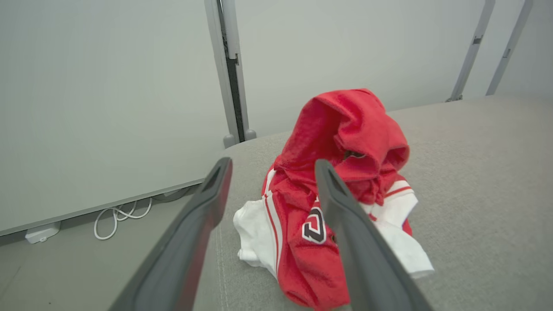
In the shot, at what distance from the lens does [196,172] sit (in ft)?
2.584

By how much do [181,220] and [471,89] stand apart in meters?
1.471

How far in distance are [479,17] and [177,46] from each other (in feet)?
3.983

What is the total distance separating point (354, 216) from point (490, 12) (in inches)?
52.98

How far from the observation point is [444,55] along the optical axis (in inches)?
35.06

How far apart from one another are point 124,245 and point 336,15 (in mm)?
1009

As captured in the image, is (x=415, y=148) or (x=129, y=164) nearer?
(x=415, y=148)

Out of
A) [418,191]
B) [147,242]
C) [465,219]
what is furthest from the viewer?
[147,242]

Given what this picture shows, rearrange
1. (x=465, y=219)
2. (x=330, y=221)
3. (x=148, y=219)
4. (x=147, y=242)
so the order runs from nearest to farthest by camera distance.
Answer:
1. (x=330, y=221)
2. (x=465, y=219)
3. (x=147, y=242)
4. (x=148, y=219)

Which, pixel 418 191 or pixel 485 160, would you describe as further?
pixel 485 160

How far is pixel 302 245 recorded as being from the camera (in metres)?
0.181

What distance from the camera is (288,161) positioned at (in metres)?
0.236

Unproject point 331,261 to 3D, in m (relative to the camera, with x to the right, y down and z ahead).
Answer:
(0.049, 0.091, 0.177)

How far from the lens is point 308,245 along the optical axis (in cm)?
18.1

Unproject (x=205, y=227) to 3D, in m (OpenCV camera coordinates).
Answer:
(-0.024, 0.026, 0.074)

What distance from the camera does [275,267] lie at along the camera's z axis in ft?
0.692

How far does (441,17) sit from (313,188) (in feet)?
3.312

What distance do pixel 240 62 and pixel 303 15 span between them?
0.234 metres

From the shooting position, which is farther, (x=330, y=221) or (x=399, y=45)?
(x=399, y=45)

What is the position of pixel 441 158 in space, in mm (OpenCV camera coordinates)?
(293, 7, 359)

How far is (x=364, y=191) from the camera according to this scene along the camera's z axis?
6.84 inches

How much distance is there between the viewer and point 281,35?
63.4cm

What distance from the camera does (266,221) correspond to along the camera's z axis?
23.4cm
